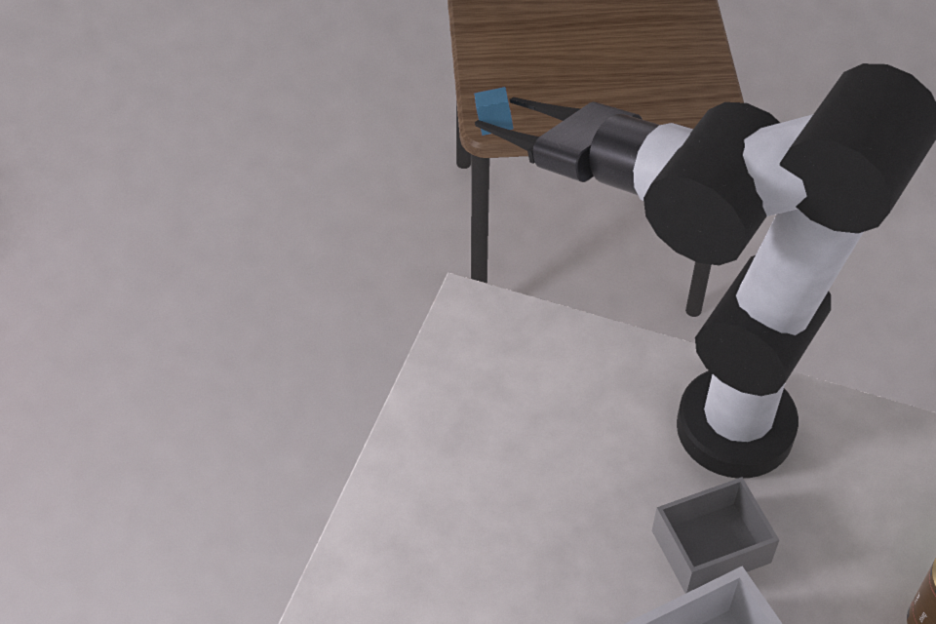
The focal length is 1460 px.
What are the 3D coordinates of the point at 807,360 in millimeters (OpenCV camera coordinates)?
(584, 83, 2513)

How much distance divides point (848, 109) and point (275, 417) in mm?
1436

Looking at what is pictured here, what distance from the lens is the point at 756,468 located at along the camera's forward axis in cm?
156.4

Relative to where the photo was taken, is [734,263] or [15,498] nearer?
[15,498]

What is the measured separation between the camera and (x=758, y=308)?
4.575 feet

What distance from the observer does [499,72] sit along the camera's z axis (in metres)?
2.28

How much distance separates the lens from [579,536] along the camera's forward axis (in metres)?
1.54

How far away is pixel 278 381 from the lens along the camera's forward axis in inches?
97.74

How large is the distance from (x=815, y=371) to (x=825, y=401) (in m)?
0.88

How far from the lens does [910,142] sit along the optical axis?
1.20 meters

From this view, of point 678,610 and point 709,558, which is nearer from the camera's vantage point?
point 678,610

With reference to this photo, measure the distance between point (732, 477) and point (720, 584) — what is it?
0.18 metres

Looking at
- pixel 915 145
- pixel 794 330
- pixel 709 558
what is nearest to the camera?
pixel 915 145

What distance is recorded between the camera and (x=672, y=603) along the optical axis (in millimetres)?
1411

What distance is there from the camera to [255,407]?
2451mm

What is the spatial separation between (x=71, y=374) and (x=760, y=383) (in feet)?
4.66

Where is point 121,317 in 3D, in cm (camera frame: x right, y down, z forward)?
(-60.8, 0.9, 256.5)
